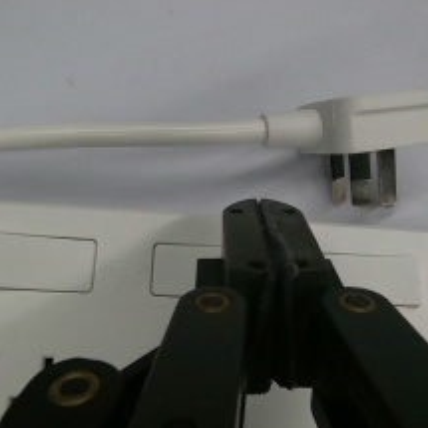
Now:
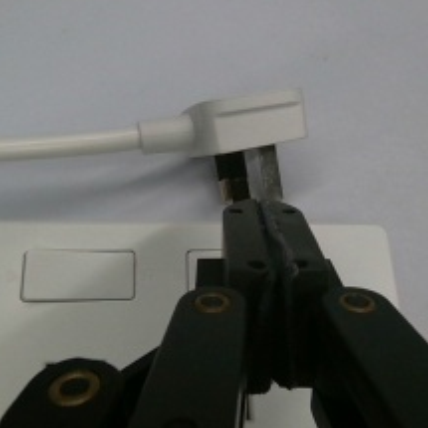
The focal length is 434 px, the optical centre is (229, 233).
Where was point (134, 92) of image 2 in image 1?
[242, 81]
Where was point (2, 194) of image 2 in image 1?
[111, 179]
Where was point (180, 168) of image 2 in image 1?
[290, 163]
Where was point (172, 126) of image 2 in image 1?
[300, 121]
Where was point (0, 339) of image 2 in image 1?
[131, 333]
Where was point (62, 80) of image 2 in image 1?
[170, 65]
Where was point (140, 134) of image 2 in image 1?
[267, 127]
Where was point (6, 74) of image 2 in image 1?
[114, 55]
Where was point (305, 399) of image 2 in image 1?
out of view
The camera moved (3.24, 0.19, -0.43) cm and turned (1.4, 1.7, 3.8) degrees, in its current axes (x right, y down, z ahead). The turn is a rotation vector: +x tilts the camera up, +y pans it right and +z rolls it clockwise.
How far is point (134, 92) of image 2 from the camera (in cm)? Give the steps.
In image 1: (242, 81)
Lens distortion: small
Corrected for the turn = (242, 81) rotated by (-1.4, -1.7, -3.8) degrees = (219, 93)
Disparity in x = 219 - 134 = 85 px
Pixels from centre = 219 - 229 = -10 px
Depth = (focal length · move right - pixels from centre · move ahead) / disparity = (434 · 3.24 - (-10) · (-0.43)) / 85 = (1406.16 - 4.3) / 85 = 1401.86 / 85 = 16.5 cm
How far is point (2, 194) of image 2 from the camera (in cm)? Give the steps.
In image 1: (111, 179)
Lens distortion: small
Corrected for the turn = (111, 179) rotated by (-1.4, -1.7, -3.8) degrees = (94, 198)
Disparity in x = 94 - 2 = 92 px
Pixels from centre = 94 - 229 = -135 px
Depth = (focal length · move right - pixels from centre · move ahead) / disparity = (434 · 3.24 - (-135) · (-0.43)) / 92 = (1406.16 - 58.05) / 92 = 1348.11 / 92 = 14.7 cm
